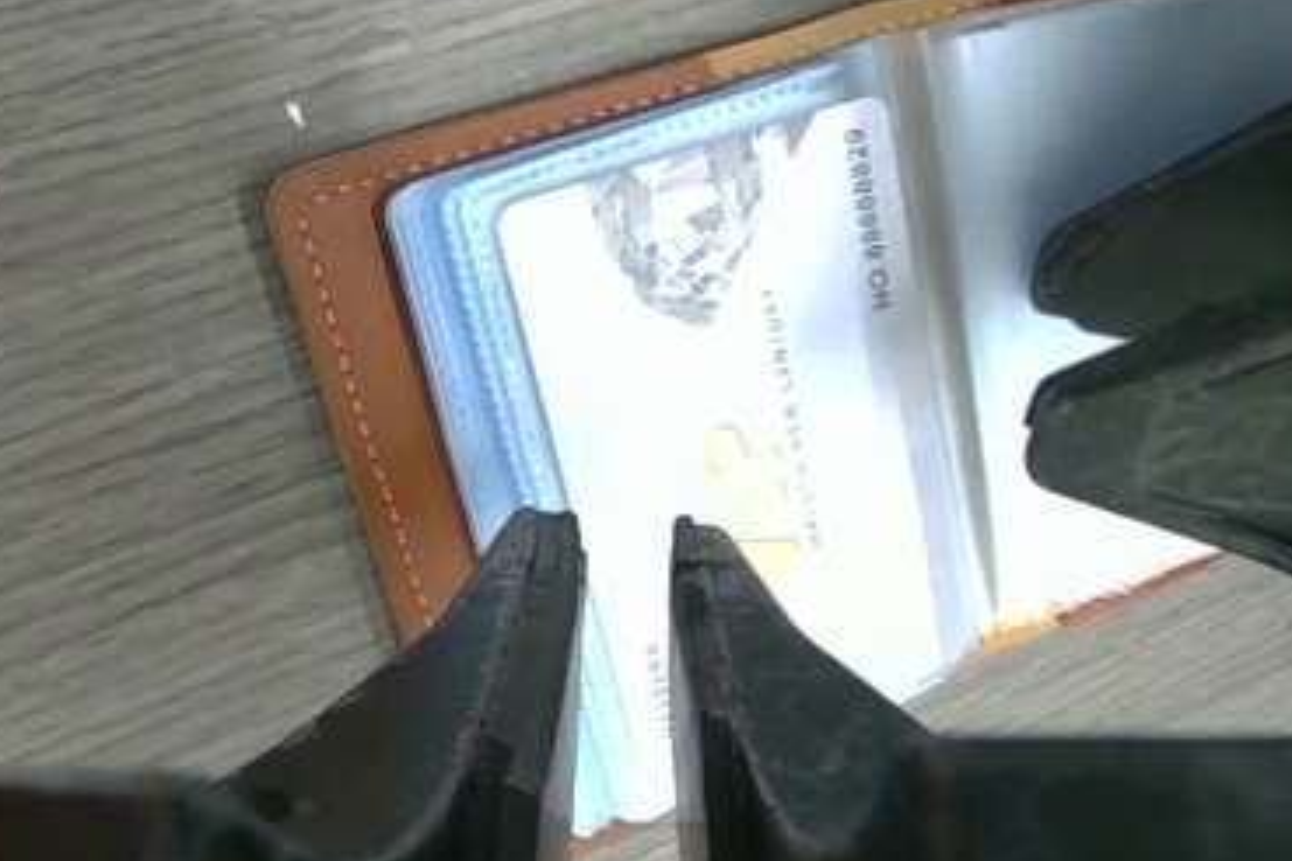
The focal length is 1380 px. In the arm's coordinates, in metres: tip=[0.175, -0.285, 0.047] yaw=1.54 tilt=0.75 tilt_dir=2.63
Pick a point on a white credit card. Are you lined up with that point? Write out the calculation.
White credit card: at (723, 306)
Where the gripper would land, going straight down: (533, 479)
Error right in the image: about 0.025 m
Error up in the image: about 0.021 m
Image right, in the arm's axes = (cos(yaw), sin(yaw)) = (cos(1.54), sin(1.54)) = (0.031, 1.000)
Image up, in the arm's axes = (-sin(yaw), cos(yaw)) = (-1.000, 0.031)
Move = error right * image right + error up * image up = 0.025 * (0.031, 1.000) + 0.021 * (-1.000, 0.031) = (-0.020, 0.026) m
New position = tip + move = (0.175, -0.285) + (-0.020, 0.026) = (0.155, -0.259) m
Length of the move = sqrt((-0.020)^2 + 0.026^2) = 0.033 m
Lined up (within 0.02 m)? 0.033 >= 0.02, so no
